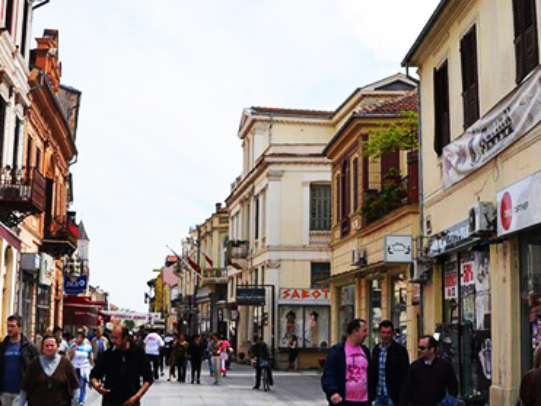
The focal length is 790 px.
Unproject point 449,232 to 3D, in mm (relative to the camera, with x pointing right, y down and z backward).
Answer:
(3938, 662, -17720)

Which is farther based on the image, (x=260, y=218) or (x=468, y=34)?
(x=260, y=218)

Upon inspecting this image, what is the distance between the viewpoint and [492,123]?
15090 millimetres

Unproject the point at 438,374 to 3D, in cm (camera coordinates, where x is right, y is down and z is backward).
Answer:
(200, 206, -961)

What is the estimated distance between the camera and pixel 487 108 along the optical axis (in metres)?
15.7

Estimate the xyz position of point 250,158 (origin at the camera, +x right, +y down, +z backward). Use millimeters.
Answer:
(-1272, -2719, -48552)

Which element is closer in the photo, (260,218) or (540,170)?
(540,170)

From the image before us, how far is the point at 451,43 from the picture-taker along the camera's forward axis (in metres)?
18.4

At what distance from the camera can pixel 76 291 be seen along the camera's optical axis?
37.8m

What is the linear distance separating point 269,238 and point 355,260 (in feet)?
51.9

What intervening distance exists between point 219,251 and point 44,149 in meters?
35.1

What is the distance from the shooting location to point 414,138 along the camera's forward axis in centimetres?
2388

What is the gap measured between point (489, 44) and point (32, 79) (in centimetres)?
1502

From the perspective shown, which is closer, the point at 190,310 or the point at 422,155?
the point at 422,155

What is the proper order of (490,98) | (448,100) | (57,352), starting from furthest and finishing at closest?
(448,100), (490,98), (57,352)

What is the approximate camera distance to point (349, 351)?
9.21 metres

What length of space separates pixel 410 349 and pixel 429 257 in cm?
329

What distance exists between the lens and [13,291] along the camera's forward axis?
22678 millimetres

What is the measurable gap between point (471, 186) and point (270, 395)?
9.65m

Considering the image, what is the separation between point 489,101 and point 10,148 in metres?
13.3

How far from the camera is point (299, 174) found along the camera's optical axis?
43.0m

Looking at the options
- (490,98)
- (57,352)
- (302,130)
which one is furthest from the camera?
(302,130)

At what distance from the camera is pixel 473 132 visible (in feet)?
53.2
